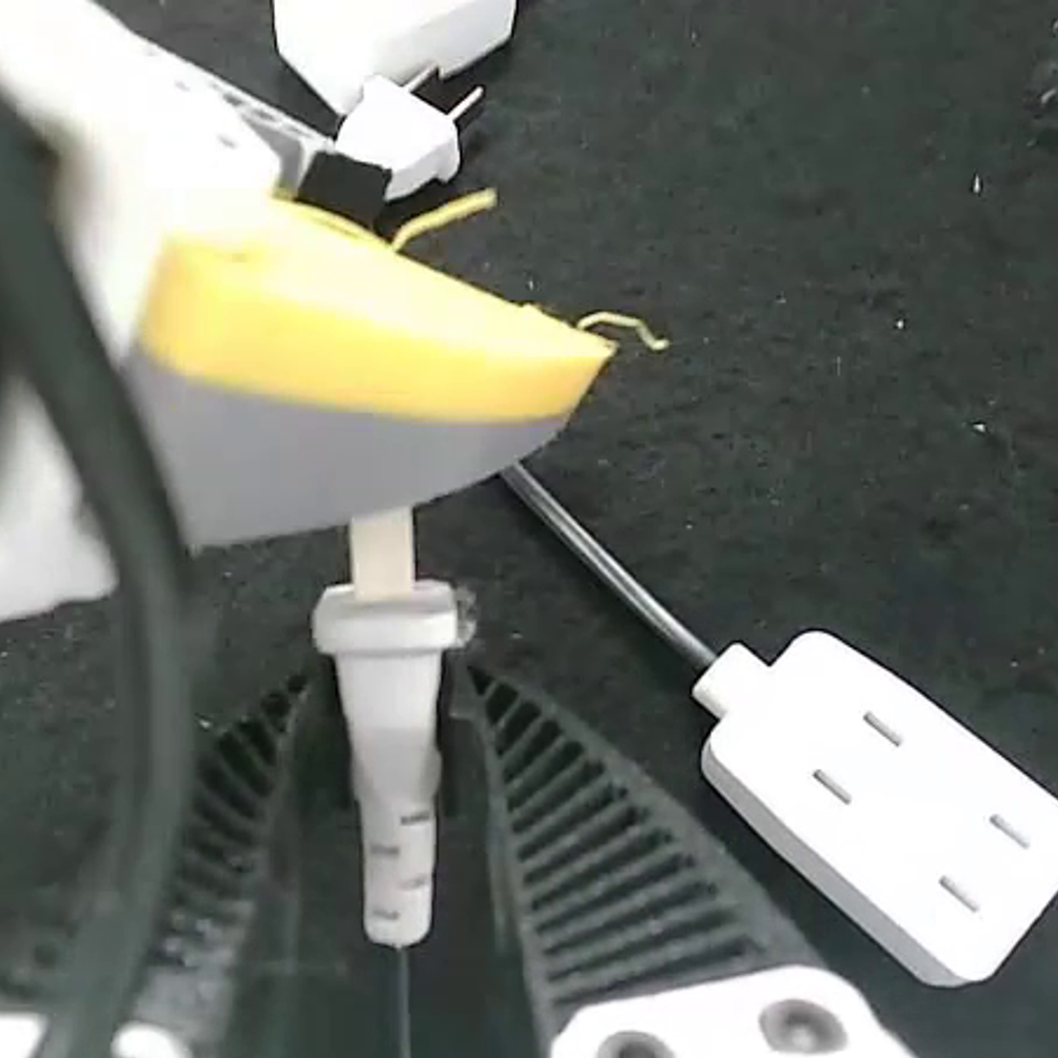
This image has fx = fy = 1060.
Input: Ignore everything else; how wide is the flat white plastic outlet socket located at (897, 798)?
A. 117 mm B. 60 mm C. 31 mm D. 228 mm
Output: C
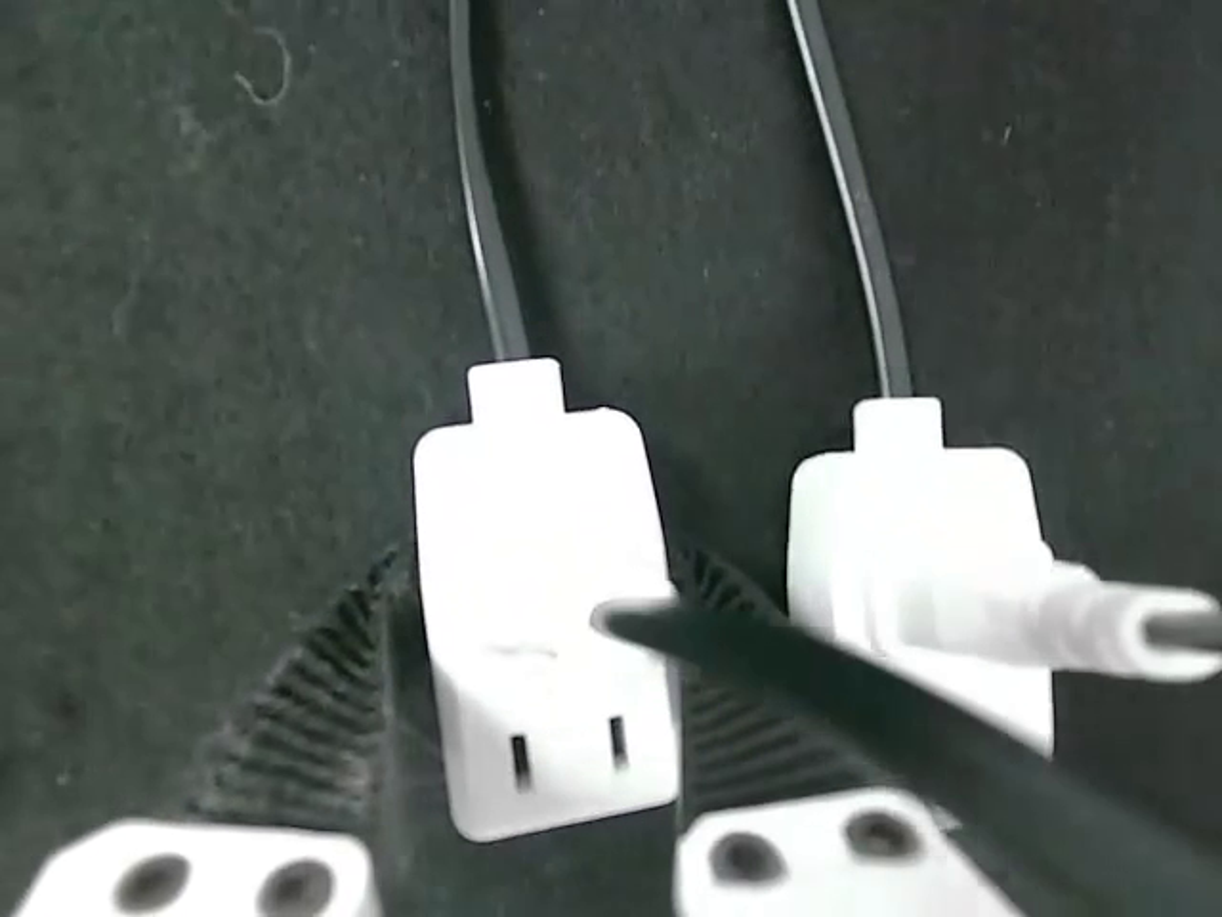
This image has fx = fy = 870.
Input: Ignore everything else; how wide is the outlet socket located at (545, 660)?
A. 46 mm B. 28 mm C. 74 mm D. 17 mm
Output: B
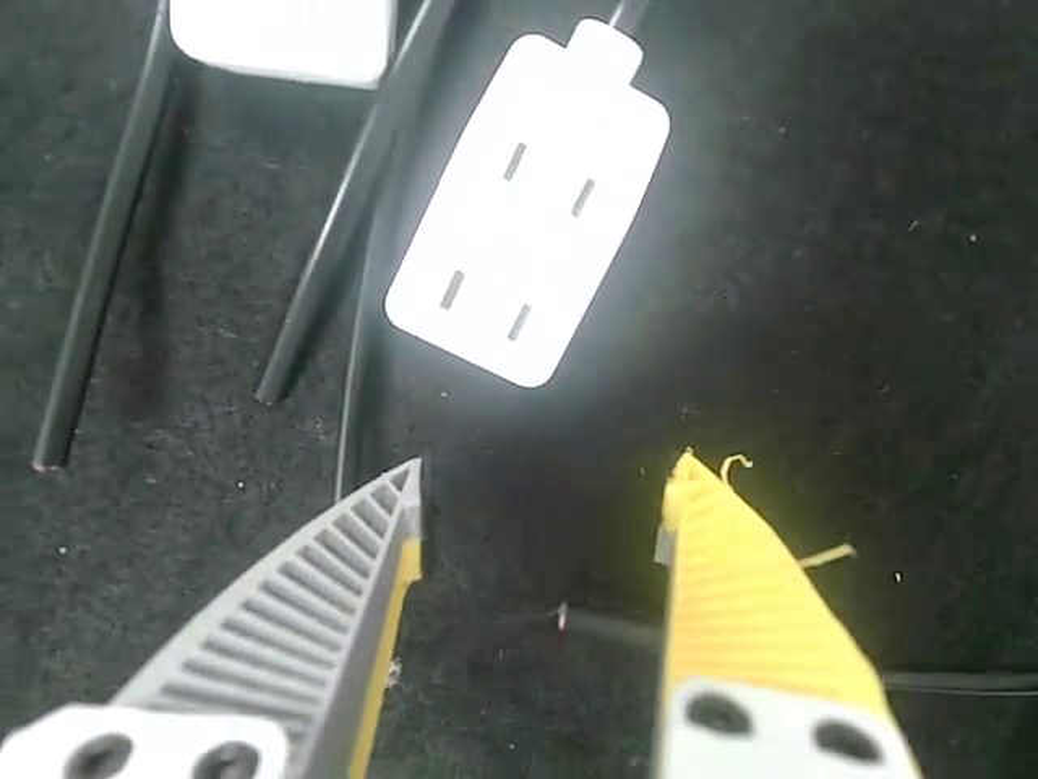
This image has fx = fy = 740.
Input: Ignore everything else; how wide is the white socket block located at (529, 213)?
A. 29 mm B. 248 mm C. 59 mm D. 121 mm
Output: A
